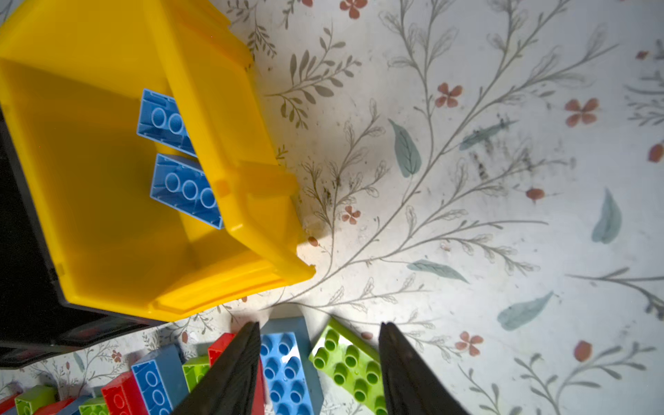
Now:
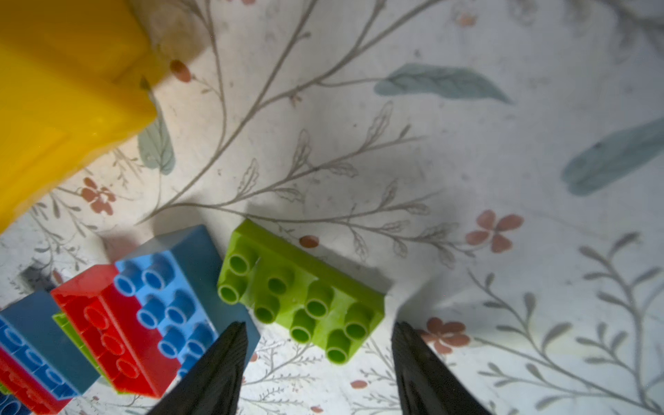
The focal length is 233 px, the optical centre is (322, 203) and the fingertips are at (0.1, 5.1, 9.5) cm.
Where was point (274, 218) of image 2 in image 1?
[348, 319]
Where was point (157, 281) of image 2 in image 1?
[286, 350]
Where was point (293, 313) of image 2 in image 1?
[354, 381]
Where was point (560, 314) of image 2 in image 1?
[514, 400]
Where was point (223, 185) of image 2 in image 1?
[321, 296]
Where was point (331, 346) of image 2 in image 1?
[377, 406]
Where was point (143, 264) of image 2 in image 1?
[273, 338]
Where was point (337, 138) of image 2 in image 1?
[387, 284]
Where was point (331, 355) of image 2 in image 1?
[378, 413]
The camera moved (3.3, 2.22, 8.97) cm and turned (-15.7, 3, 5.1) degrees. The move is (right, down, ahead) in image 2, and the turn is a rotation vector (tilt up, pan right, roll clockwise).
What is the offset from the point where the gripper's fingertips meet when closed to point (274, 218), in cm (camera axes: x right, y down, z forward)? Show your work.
Same point in image 1: (348, 319)
Lens distortion: small
Without the rotation = (348, 319) rotated by (15.7, -3, -5.1) degrees = (340, 245)
Disparity in x = 340 - 274 = 66 px
Pixels from centre = 340 - 322 = 18 px
Depth = (focal length × move right - pixels from centre × move ahead) / disparity = (233 × 3.3 - 18 × 8.97) / 66 = (768.9 - 161.46) / 66 = 607.44 / 66 = 9.2 cm
Right of the camera = (x - centre x) × depth / focal length = (274 - 322) × 9.2 / 233 = -1.9 cm
Down from the camera = (y - centre y) × depth / focal length = (218 - 203) × 9.2 / 233 = 0.6 cm
Offset = (right, down, depth) - fingertips = (-1.9, 0.6, 9.2) - (0.1, 5.1, 9.5) = (-2.0, -4.5, -0.3) cm
Between the fingers? no
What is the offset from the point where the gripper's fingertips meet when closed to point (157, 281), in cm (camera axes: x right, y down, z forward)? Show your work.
Same point in image 1: (286, 350)
Lens distortion: small
Without the rotation = (286, 350) rotated by (15.7, -3, -5.1) degrees = (288, 276)
Disparity in x = 288 - 157 = 131 px
Pixels from centre = 288 - 322 = -34 px
Depth = (focal length × move right - pixels from centre × move ahead) / disparity = (233 × 3.3 - (-34) × 8.97) / 131 = (768.9 - (-304.98)) / 131 = 1073.88 / 131 = 8.2 cm
Right of the camera = (x - centre x) × depth / focal length = (157 - 322) × 8.2 / 233 = -5.8 cm
Down from the camera = (y - centre y) × depth / focal length = (281 - 203) × 8.2 / 233 = 2.7 cm
Offset = (right, down, depth) - fingertips = (-5.8, 2.7, 8.2) - (0.1, 5.1, 9.5) = (-5.9, -2.4, -1.3) cm
Between the fingers? no
